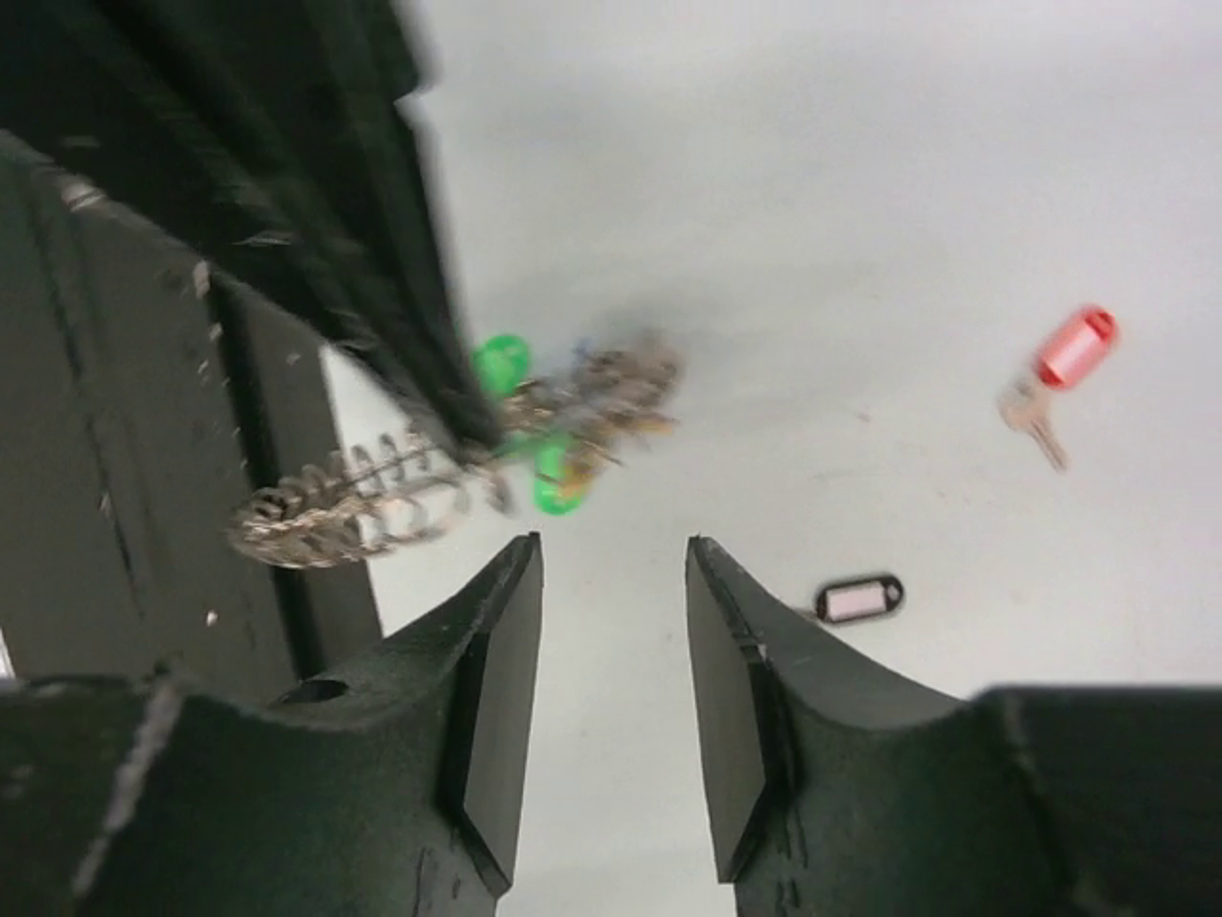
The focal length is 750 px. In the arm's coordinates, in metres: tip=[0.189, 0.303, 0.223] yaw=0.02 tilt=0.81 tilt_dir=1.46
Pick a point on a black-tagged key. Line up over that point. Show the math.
Black-tagged key: pixel (860, 598)
Where the gripper would land: (560, 461)
Gap right in the image ≈ 0.153 m
Gap up in the image ≈ -0.073 m
Image right, in the arm's axes = (cos(yaw), sin(yaw)) = (cos(0.02), sin(0.02)) = (1.000, 0.020)
Image up, in the arm's axes = (-sin(yaw), cos(yaw)) = (-0.020, 1.000)
Move = gap right × image right + gap up × image up = 0.153 × (1.000, 0.020) + (-0.073) × (-0.020, 1.000) = (0.154, -0.070) m
Target = tip + move = (0.189, 0.303) + (0.154, -0.070) = (0.343, 0.233) m
Length of the move = √(0.154² + (-0.070)²) = 0.169 m
Lined up before moving (within 0.02 m)? 0.169 ≥ 0.02, so no
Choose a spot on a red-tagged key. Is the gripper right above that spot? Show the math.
Red-tagged key: pixel (1074, 348)
Where the gripper would land: (560, 461)
Gap right in the image ≈ 0.261 m
Gap up in the image ≈ 0.055 m
Image right, in the arm's axes = (cos(yaw), sin(yaw)) = (cos(0.02), sin(0.02)) = (1.000, 0.020)
Image up, in the arm's axes = (-sin(yaw), cos(yaw)) = (-0.020, 1.000)
Move = gap right × image right + gap up × image up = 0.261 × (1.000, 0.020) + 0.055 × (-0.020, 1.000) = (0.260, 0.060) m
Target = tip + move = (0.189, 0.303) + (0.260, 0.060) = (0.449, 0.363) m
Length of the move = √(0.260² + 0.060²) = 0.267 m
Lined up (within 0.02 m)? 0.267 ≥ 0.02, so no
